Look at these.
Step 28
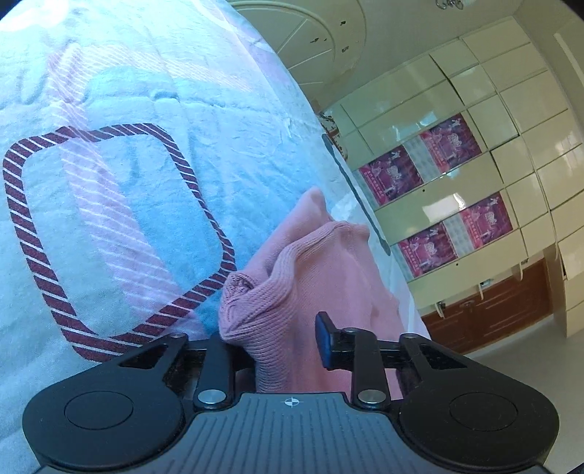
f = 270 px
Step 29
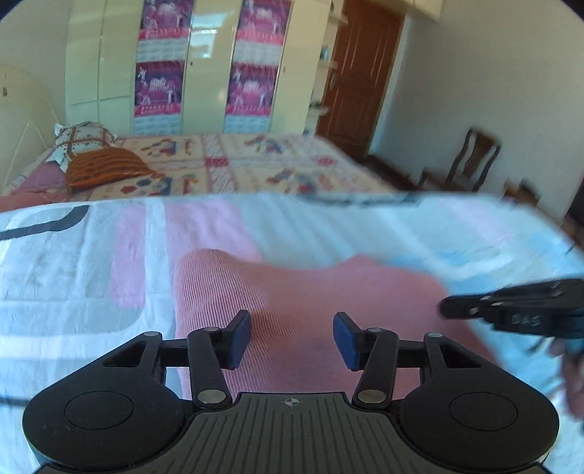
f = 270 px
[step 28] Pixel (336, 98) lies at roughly 188.3 cm from the camera.
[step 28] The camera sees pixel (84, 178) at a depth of 8.5 cm.
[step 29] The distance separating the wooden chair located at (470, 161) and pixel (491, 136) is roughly 32.2 cm.
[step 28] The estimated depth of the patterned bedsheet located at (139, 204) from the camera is 10.7 cm.
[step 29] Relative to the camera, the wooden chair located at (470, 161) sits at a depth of 200.2 cm.
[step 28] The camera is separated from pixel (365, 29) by 96.0 cm.
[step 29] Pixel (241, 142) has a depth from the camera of 147.4 cm.
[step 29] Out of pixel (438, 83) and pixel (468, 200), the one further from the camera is pixel (438, 83).
